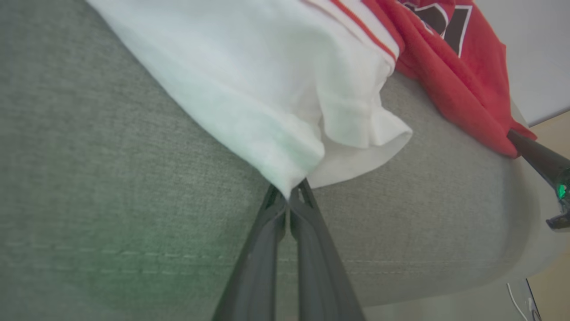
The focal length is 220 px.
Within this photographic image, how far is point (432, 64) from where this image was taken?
0.14m

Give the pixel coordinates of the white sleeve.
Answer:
(267, 89)
